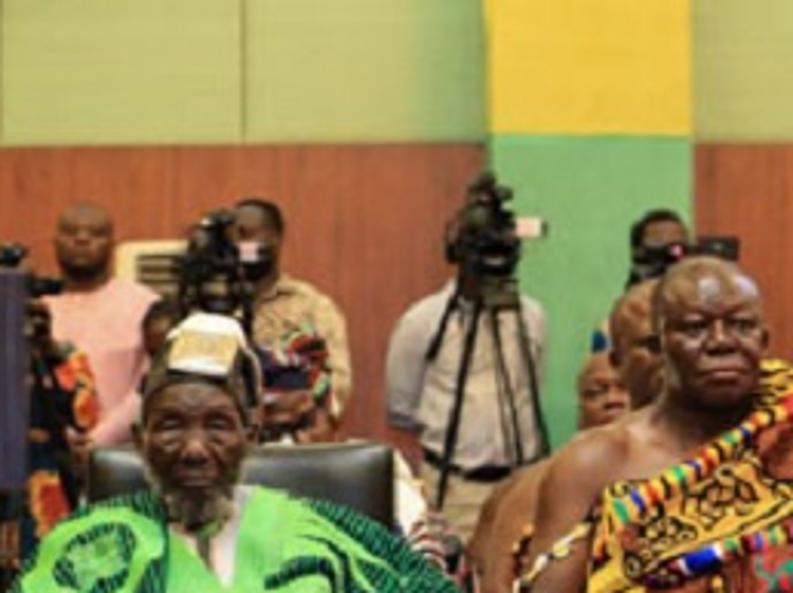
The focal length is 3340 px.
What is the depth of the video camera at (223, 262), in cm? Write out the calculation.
Endpoints: (225, 208), (226, 316)
Real size: about 28.0 cm
Size in pixels = sqrt((226 - 225)^2 + (316 - 208)^2) = 108 px
Depth = focal length * real size / size in pixels = 3340 * 28.0 / 108 = 865.9 cm
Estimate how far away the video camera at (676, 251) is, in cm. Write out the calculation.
Endpoints: (631, 268), (740, 243)
Real size: about 30.9 cm
Size in pixels = sqrt((740 - 631)^2 + (268 - 243)^2) = 112 px
Depth = focal length * real size / size in pixels = 3340 * 30.9 / 112 = 921.5 cm
